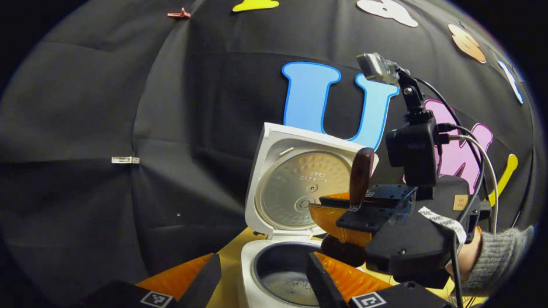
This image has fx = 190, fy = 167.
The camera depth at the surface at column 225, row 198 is 649 mm.
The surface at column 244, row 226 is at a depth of 686 mm.
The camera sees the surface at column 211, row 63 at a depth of 539 mm.
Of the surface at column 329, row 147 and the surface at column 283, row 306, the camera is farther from the surface at column 329, row 147.
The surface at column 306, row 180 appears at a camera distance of 329 mm.
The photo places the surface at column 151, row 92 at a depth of 497 mm.
